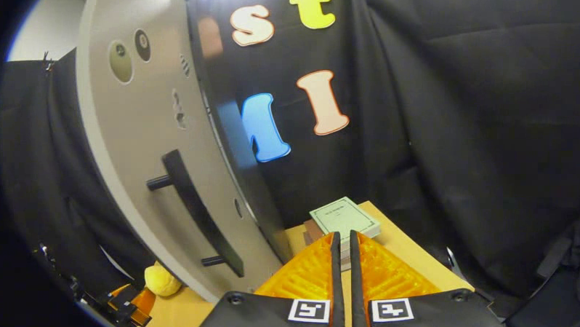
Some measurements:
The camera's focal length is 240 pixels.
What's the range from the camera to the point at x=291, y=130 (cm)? ~46.3 centimeters.
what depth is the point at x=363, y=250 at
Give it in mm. ~112 millimeters.
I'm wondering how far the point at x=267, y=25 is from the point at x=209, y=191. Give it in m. ~0.431 meters.
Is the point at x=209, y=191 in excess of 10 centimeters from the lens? Yes.
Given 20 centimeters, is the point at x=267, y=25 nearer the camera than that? No.
